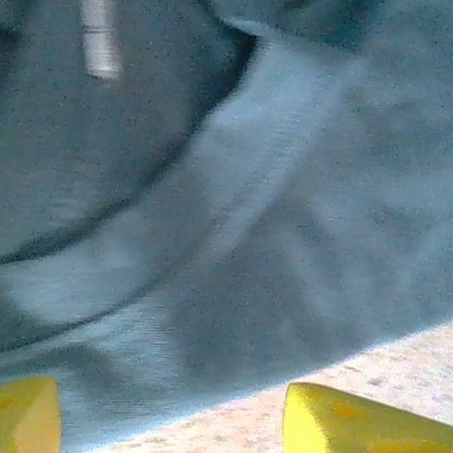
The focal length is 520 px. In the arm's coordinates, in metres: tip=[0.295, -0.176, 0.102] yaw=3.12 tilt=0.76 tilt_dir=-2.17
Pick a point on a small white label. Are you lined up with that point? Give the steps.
Small white label: at (95, 28)
Going straight down, the gripper lands at: (67, 362)
Error right in the image ~ 0.003 m
Error up in the image ~ 0.101 m
Image right, in the arm's axes = (cos(yaw), sin(yaw)) = (cos(3.12), sin(3.12)) = (-1.000, 0.022)
Image up, in the arm's axes = (-sin(yaw), cos(yaw)) = (-0.022, -1.000)
Move = error right * image right + error up * image up = 0.003 * (-1.000, 0.022) + 0.101 * (-0.022, -1.000) = (-0.005, -0.101) m
New position = tip + move = (0.295, -0.176) + (-0.005, -0.101) = (0.290, -0.277) m
Length of the move = sqrt((-0.005)**2 + (-0.101)**2) = 0.101 m
Lined up (within 0.02 m)? 0.101 >= 0.02, so no
